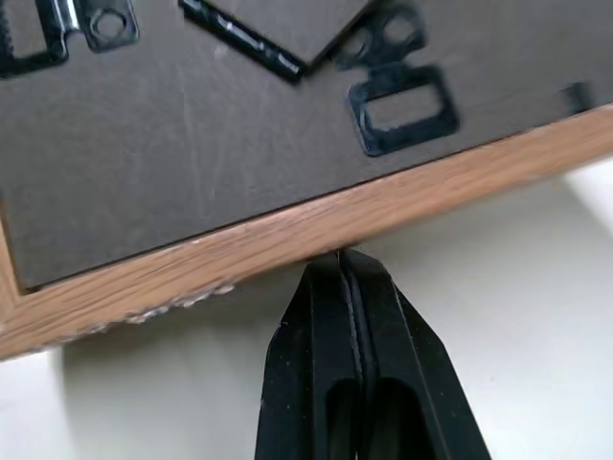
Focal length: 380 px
less depth (pixel column 59, row 312 vs pixel column 94, row 442) = pixel column 59, row 312
pixel column 59, row 32 distance from lens (centimetres) = 8.3
pixel column 179, row 339 camera depth (centimetres) = 10.2
straight-line distance pixel column 59, row 32 to pixel column 399, row 206 (centimetres) = 8.4
depth at pixel column 358, row 71 (centimetres) = 8.4
camera depth of pixel column 399, row 206 (centimetres) = 7.6
pixel column 416, row 152 distance from pixel column 59, row 312 (centimetres) = 7.7
line length pixel column 94, row 442 to pixel column 358, row 71 (centimetres) = 11.2
